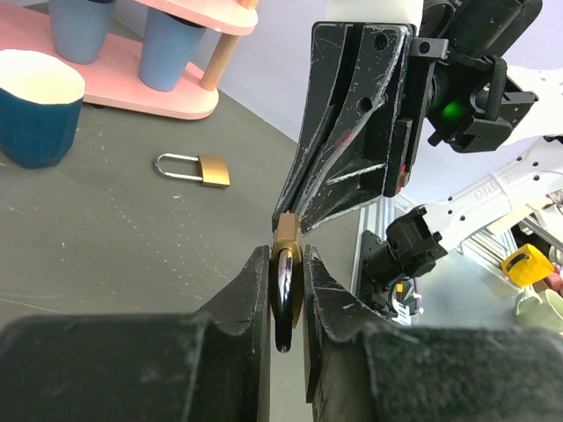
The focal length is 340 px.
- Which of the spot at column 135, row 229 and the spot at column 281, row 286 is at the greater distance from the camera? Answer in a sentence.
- Between the spot at column 135, row 229 and the spot at column 281, row 286, the greater distance from the camera belongs to the spot at column 135, row 229.
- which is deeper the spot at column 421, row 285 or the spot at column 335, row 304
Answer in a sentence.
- Checking the spot at column 421, row 285 against the spot at column 335, row 304, the farther from the camera turns out to be the spot at column 421, row 285.
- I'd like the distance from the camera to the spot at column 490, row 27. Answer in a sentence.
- The camera is separated from the spot at column 490, row 27 by 225 millimetres.
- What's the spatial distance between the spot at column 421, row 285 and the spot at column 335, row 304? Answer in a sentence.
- Measured point to point, the spot at column 421, row 285 and the spot at column 335, row 304 are 666 millimetres apart.
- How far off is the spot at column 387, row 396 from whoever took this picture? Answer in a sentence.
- The scene depth at the spot at column 387, row 396 is 30 millimetres.
